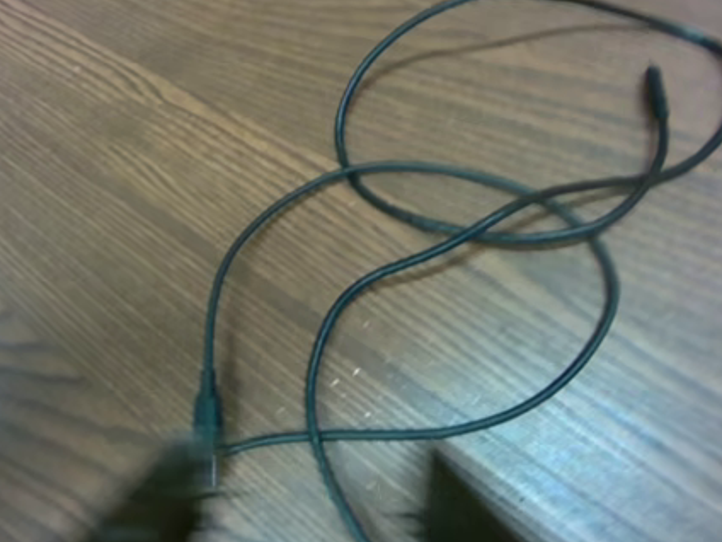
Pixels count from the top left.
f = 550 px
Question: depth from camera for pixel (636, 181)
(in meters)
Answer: 0.279m

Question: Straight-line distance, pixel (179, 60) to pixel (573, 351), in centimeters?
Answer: 28.4cm

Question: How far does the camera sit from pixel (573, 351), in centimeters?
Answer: 25.0cm

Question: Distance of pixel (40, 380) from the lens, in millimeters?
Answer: 266mm

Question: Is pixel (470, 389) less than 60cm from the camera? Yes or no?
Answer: Yes

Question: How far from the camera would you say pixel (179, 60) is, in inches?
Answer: 13.5in

